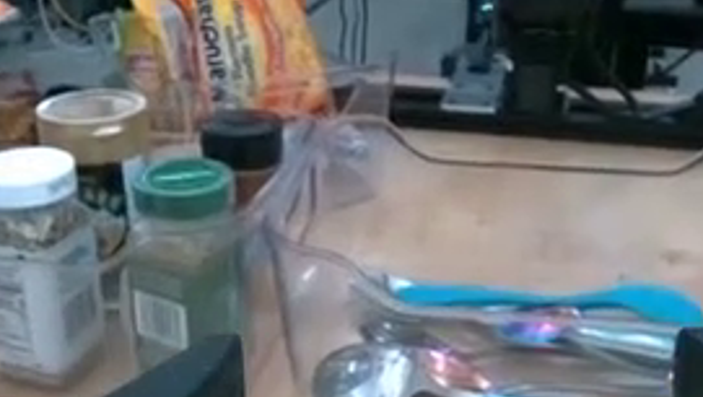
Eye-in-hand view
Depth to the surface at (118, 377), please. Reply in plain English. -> The surface at (118, 377) has a depth from the camera of 42 centimeters.
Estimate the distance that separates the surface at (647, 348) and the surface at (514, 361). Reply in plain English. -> The estimated distance from the surface at (514, 361) to the surface at (647, 348) is 7 centimeters.
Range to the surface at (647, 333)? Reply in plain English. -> Looking through the camera, the surface at (647, 333) is about 41 centimeters away.
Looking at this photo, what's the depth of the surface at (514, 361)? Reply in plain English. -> The distance from the camera to the surface at (514, 361) is 43 centimeters.
